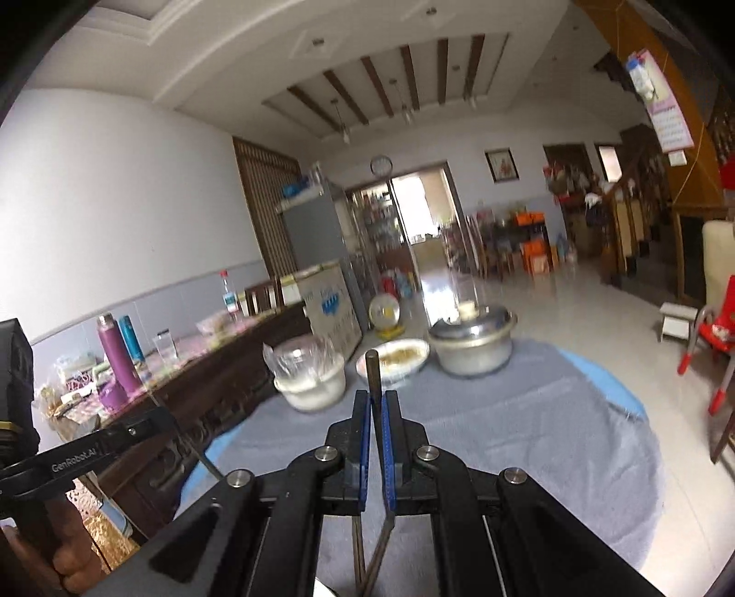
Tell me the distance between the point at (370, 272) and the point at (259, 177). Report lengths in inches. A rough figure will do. 77 inches.
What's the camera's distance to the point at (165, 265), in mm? 1474 millimetres.
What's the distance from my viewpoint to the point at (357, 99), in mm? 2694 millimetres.
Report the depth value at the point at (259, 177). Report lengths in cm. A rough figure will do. 274 centimetres.
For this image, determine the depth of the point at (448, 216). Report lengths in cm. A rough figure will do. 465 centimetres.
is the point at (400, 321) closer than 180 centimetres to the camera No.
